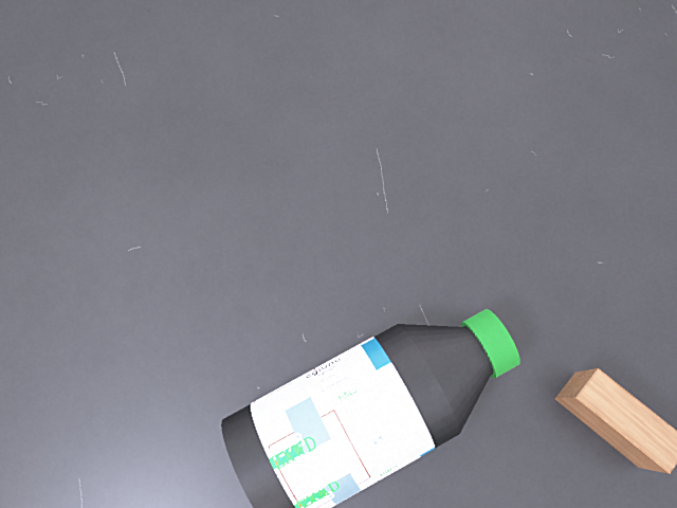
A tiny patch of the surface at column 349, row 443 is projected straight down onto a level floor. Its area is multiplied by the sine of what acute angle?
74°.
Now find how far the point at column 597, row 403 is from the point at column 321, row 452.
12.8 centimeters.
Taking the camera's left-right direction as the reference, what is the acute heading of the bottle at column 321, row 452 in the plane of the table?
28°.
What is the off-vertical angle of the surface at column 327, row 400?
65°.
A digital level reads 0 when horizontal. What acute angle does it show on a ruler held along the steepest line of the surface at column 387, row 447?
36°.
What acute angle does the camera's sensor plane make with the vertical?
76°.
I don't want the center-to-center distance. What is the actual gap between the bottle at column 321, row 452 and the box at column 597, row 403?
2.8 centimeters.
